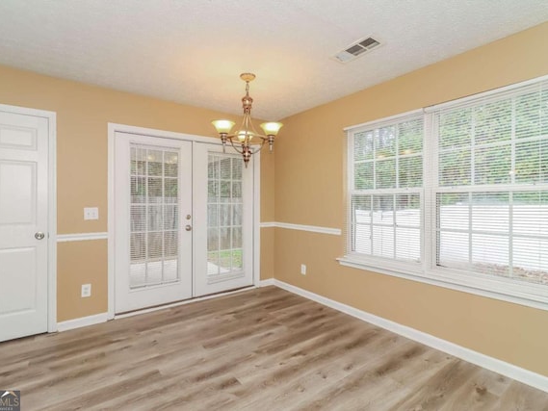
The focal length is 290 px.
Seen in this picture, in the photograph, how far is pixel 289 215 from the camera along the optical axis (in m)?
4.37

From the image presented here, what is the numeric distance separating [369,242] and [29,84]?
384 cm

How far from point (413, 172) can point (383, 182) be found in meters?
0.34

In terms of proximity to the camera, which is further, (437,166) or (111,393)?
(437,166)

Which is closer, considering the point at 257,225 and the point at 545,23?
the point at 545,23

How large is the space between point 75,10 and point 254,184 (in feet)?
9.50

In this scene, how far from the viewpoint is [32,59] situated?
252 cm

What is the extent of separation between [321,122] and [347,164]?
698 mm

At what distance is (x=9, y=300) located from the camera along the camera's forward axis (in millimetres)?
2687

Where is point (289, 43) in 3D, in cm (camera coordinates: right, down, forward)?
(12, -129, 233)

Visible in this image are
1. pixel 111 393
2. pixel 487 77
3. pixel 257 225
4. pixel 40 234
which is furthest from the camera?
pixel 257 225

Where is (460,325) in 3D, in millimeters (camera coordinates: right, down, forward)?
(1594, 1029, 2535)

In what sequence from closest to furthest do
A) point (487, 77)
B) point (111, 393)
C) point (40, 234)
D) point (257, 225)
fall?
point (111, 393)
point (487, 77)
point (40, 234)
point (257, 225)

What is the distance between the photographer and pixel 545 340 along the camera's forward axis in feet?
6.94

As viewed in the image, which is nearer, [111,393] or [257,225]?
[111,393]

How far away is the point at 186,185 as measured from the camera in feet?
12.3

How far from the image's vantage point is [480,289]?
2.42m

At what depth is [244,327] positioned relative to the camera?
3.07m

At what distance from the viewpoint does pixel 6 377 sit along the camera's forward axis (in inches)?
83.7

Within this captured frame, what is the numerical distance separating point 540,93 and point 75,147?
4111mm

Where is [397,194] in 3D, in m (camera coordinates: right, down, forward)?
(1.27, -0.11, 3.05)

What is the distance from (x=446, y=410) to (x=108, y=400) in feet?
7.25

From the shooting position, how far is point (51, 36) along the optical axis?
2.18m
